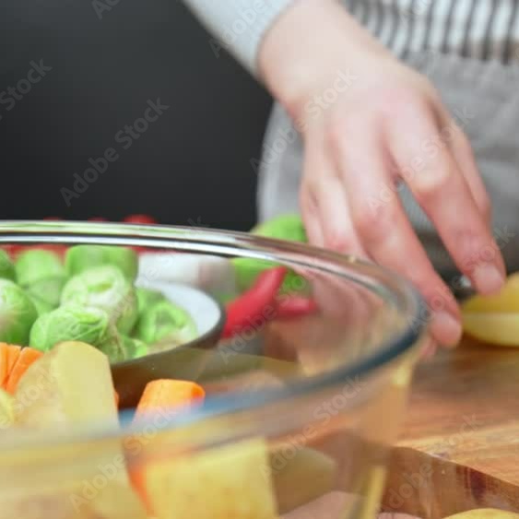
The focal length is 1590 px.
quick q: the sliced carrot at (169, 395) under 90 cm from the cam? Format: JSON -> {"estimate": true}
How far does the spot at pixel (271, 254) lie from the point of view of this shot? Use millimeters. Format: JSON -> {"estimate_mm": 629}
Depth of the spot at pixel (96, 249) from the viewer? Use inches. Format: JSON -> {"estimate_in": 25.5}
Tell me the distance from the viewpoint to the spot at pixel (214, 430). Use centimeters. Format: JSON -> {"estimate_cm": 48.2}
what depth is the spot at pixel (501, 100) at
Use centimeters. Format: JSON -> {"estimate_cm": 110.1}
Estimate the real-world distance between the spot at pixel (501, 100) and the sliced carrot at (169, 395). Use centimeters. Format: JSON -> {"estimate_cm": 57.0}
